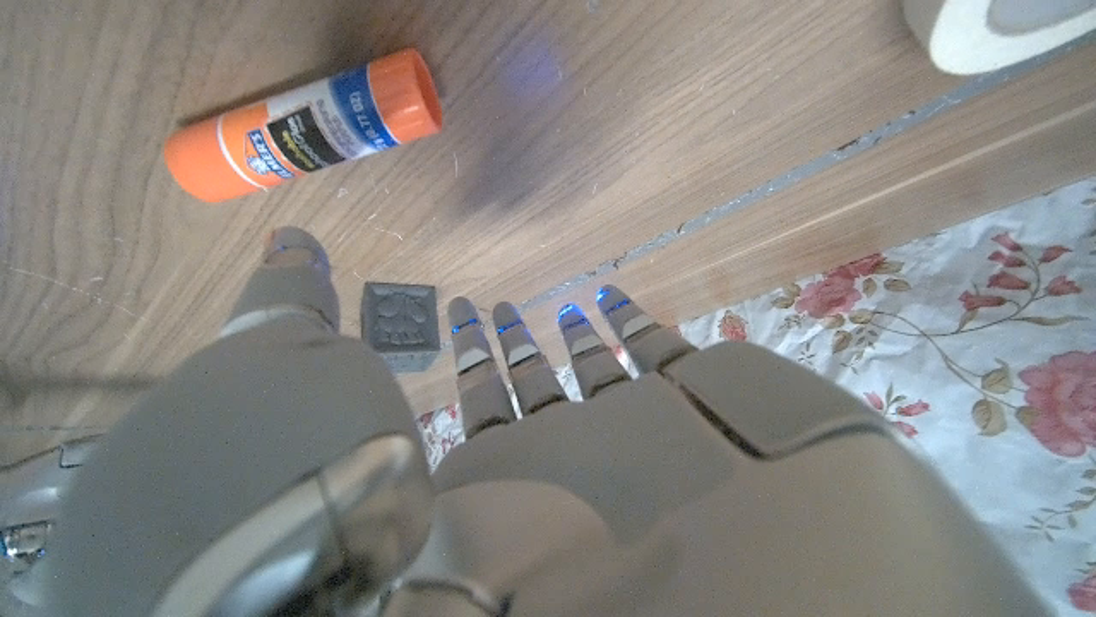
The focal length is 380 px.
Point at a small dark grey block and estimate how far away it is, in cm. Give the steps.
Pixel: (403, 323)
Opposite edges: (362, 329), (437, 329)
Apparent size = 437 − 362 = 75 px
Actual size ≈ 5.4 cm
Distance = focal length × actual size ÷ apparent size = 380 × 5.4 ÷ 75 = 27.4 cm
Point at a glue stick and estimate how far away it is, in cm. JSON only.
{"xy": [307, 125], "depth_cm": 13.9}
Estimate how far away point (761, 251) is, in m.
0.371
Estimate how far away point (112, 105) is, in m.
0.144
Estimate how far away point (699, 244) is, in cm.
33.4
